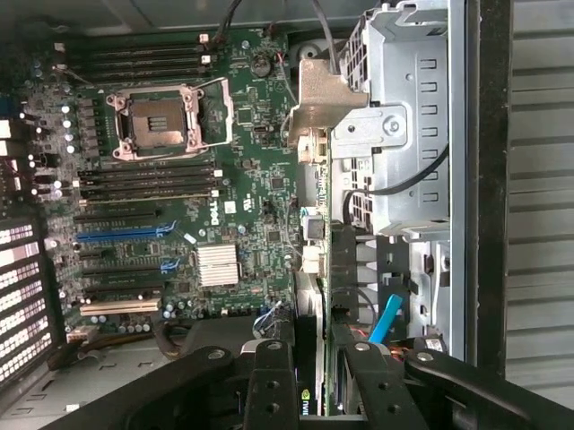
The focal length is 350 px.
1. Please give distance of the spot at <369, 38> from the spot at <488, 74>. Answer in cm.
10.6cm
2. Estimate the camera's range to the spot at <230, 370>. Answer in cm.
9.7cm
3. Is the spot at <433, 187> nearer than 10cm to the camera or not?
Nope
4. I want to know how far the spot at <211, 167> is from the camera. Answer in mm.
381mm
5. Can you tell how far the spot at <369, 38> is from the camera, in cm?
29.6cm
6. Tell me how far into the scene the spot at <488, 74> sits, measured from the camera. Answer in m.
0.234m
